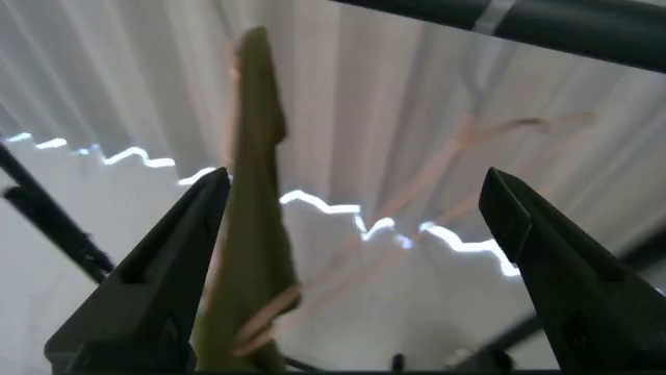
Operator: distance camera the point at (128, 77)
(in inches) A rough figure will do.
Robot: 45 in.
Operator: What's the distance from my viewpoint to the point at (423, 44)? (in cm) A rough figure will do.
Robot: 78 cm.
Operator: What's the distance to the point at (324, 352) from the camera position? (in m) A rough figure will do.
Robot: 1.06 m.
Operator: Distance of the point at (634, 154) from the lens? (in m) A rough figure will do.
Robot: 0.88 m.
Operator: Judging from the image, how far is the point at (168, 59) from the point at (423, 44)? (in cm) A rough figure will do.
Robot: 80 cm.
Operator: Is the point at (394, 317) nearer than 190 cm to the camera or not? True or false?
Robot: True.
